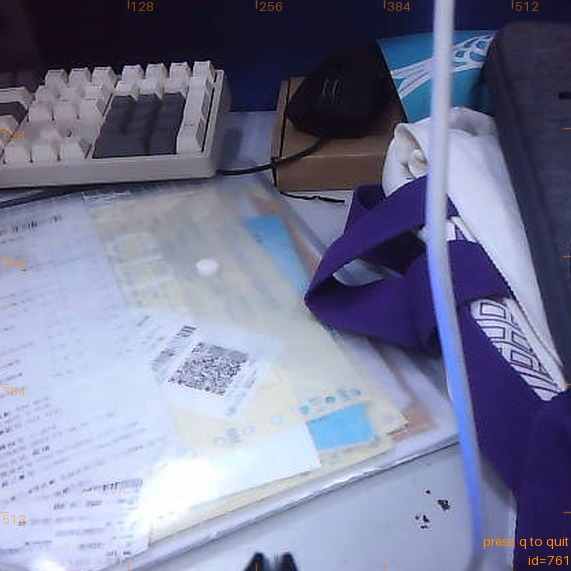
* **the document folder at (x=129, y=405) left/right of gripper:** left
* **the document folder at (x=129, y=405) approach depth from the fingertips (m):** 0.149
